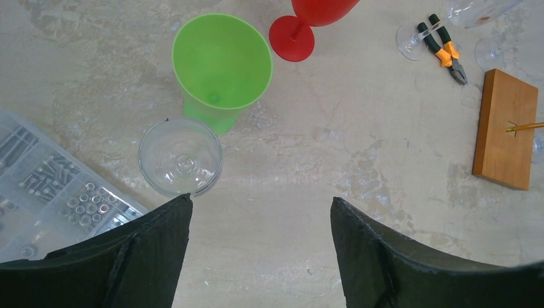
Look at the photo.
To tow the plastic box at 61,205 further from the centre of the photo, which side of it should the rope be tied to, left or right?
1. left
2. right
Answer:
1.
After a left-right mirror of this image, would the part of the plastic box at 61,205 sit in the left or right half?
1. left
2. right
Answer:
2.
